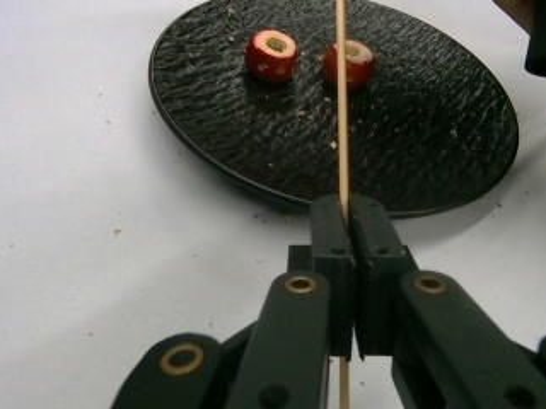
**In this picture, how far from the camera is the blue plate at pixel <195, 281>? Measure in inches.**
No blue plate in view, so I can't say.

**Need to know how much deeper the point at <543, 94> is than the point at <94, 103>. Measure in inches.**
Approx. 2.2 inches.

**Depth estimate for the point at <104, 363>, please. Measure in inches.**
Approx. 5.0 inches.

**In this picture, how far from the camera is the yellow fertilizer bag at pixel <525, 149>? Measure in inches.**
No yellow fertilizer bag in view, so I can't say.

